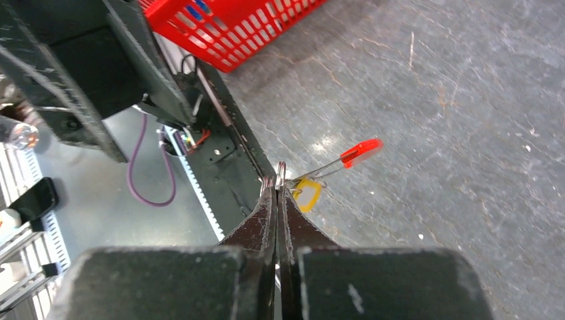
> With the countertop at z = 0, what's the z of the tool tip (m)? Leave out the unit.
0.354
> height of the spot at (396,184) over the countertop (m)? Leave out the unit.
0.000
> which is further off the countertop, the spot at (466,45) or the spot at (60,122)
spot at (60,122)
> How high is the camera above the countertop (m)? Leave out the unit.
0.499
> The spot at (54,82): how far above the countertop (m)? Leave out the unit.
0.405
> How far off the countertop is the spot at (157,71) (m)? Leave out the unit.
0.379
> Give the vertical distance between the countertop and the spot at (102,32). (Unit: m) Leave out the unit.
0.372
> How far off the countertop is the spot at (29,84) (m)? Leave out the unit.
0.391
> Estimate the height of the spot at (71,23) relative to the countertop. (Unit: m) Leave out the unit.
0.386
